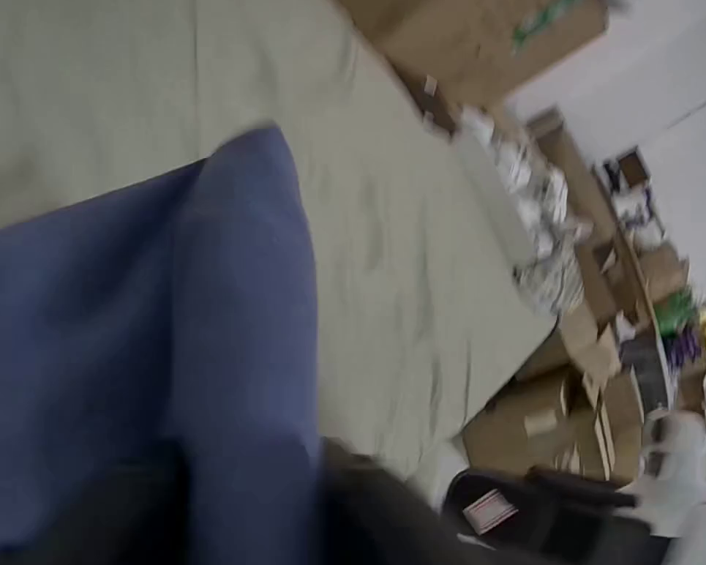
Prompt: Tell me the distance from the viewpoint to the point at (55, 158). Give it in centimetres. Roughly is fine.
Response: 18

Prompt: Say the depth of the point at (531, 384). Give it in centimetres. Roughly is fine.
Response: 121

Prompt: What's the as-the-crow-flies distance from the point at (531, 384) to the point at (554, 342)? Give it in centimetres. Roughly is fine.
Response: 15

